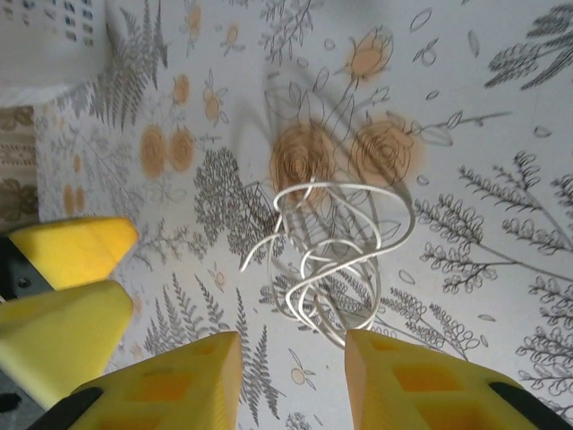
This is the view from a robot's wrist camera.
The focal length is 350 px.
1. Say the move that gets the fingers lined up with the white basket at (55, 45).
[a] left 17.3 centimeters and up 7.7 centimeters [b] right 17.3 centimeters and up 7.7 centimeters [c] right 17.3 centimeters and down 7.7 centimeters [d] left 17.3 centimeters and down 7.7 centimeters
a
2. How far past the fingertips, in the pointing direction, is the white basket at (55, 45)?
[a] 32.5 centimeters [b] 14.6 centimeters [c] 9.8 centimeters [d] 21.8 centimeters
d
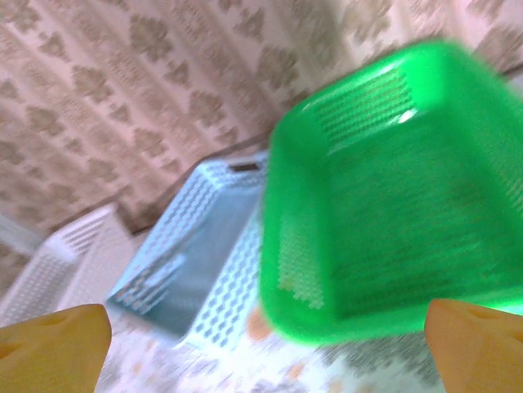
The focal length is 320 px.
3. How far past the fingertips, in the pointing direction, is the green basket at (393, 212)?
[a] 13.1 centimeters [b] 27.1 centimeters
b
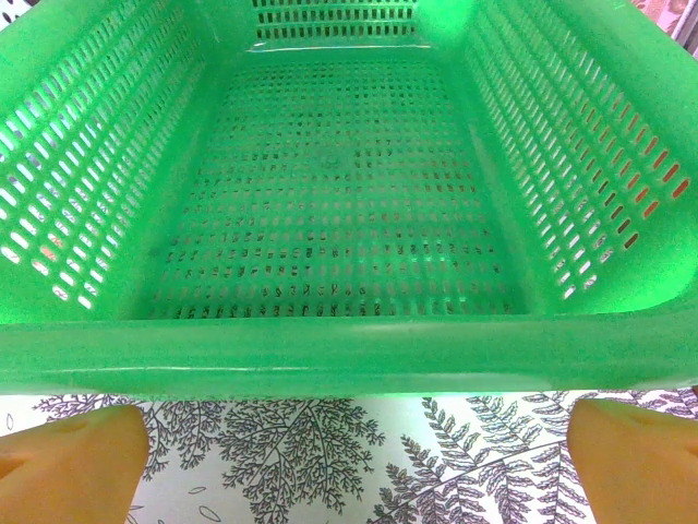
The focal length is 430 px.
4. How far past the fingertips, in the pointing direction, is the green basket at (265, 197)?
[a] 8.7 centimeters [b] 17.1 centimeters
b
